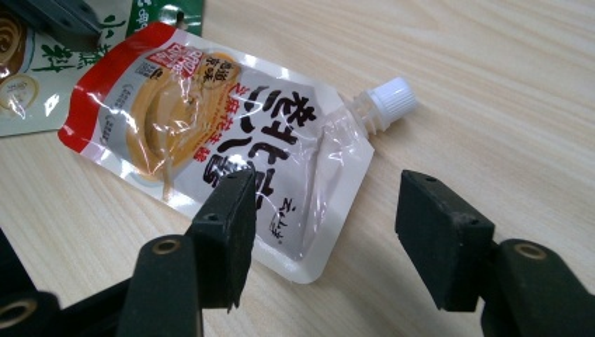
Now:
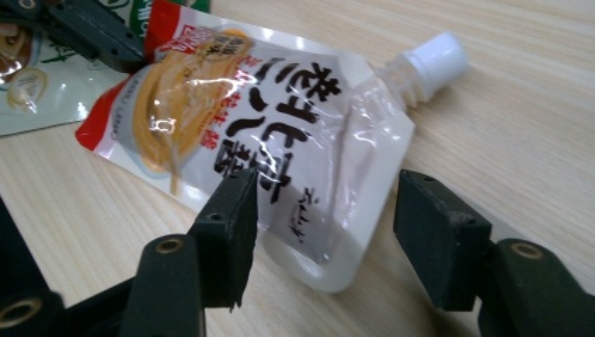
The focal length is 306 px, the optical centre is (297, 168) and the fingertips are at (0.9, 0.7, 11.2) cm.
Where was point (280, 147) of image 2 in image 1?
[264, 163]
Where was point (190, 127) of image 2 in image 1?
[187, 144]
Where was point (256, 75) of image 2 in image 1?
[245, 102]
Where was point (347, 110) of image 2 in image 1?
[320, 134]
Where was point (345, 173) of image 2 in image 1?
[318, 187]
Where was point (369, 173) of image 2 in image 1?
[337, 187]
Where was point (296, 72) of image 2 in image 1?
[279, 99]
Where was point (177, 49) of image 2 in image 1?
[173, 69]
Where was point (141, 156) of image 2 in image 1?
[134, 164]
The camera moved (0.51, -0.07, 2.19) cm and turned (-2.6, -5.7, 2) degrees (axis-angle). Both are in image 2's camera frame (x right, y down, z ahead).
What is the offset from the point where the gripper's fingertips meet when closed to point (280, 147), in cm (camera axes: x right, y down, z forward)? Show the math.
Same point in image 1: (264, 163)
Lens distortion: small
Without the rotation = (264, 163) rotated by (2.6, 5.7, -2) degrees = (294, 150)
Disparity in x = 294 - 280 = 14 px
Pixels from centre = 294 - 297 = -3 px
Depth = (focal length * move right - pixels from centre * move ahead) / disparity = (306 * 0.51 - (-3) * 2.19) / 14 = (156.06 - (-6.57)) / 14 = 162.63 / 14 = 11.6 cm
Right of the camera = (x - centre x) * depth / focal length = (280 - 297) * 11.6 / 306 = -0.6 cm
Down from the camera = (y - centre y) * depth / focal length = (147 - 168) * 11.6 / 306 = -0.8 cm
From the fingertips = (right, down, depth) - fingertips = (-0.6, -0.8, 11.6) - (0.9, 0.7, 11.2) = (-1.5, -1.5, 0.4) cm
Would closing now pinch that exact spot? maybe
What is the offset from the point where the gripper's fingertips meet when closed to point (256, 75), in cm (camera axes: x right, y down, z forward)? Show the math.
Same point in image 1: (245, 102)
Lens distortion: small
Without the rotation = (245, 102) rotated by (2.6, 5.7, -2) degrees = (273, 90)
Disparity in x = 273 - 256 = 17 px
Pixels from centre = 273 - 297 = -24 px
Depth = (focal length * move right - pixels from centre * move ahead) / disparity = (306 * 0.51 - (-24) * 2.19) / 17 = (156.06 - (-52.56)) / 17 = 208.62 / 17 = 12.3 cm
Right of the camera = (x - centre x) * depth / focal length = (256 - 297) * 12.3 / 306 = -1.6 cm
Down from the camera = (y - centre y) * depth / focal length = (75 - 168) * 12.3 / 306 = -3.7 cm
From the fingertips = (right, down, depth) - fingertips = (-1.6, -3.7, 12.3) - (0.9, 0.7, 11.2) = (-2.5, -4.4, 1.1) cm
Would closing now pinch that exact spot? no
